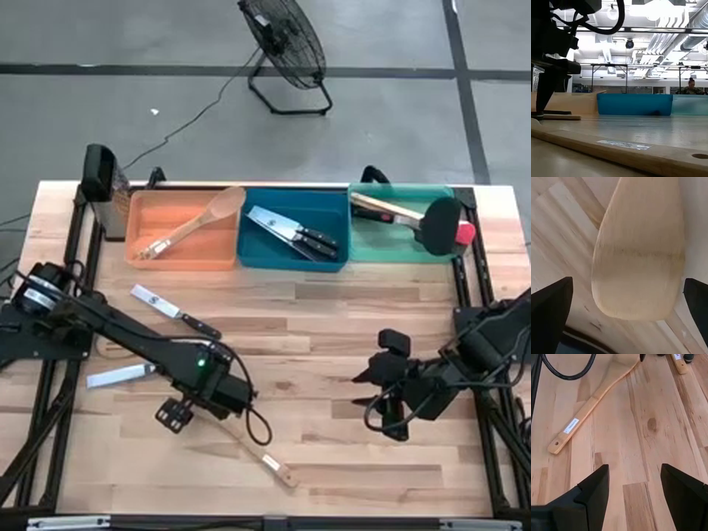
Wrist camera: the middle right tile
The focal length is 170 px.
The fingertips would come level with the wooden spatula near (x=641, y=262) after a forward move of 0.01m.
